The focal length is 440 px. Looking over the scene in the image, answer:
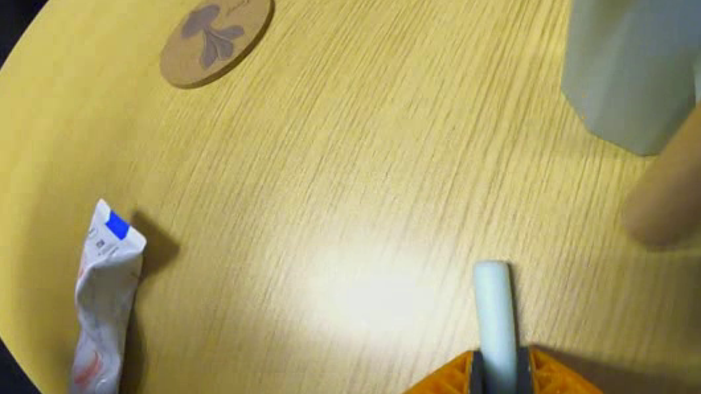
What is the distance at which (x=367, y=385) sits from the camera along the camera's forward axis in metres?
0.15

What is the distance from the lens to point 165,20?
0.27 meters

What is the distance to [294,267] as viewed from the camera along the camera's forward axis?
17.0 centimetres

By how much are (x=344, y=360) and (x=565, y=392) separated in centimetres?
8.2

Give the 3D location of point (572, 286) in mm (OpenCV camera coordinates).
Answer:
(75, 37, 130)

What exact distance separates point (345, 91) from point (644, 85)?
0.12 meters

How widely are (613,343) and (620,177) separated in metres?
0.07

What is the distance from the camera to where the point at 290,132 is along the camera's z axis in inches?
7.44

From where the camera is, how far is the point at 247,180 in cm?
19.0

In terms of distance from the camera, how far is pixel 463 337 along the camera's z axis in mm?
139

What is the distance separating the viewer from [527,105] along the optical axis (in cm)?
15.4

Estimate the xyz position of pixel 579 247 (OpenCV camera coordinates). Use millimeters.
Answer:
(79, 21, 132)

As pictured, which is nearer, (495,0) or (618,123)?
(618,123)

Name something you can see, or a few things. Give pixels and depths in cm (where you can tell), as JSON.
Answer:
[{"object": "round brown coaster", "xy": [216, 35], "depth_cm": 22.8}, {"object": "pale blue cup", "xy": [669, 28], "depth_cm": 7.1}, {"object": "wooden desktop", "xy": [392, 132], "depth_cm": 17.1}, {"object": "pale toothbrush", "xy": [495, 303], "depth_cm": 13.3}, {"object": "crumpled white toothpaste tube", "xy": [103, 317]}]

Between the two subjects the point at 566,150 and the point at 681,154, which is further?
the point at 566,150

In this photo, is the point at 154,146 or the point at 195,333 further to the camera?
the point at 154,146

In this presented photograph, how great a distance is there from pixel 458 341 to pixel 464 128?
92 mm

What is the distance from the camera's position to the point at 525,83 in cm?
15.7
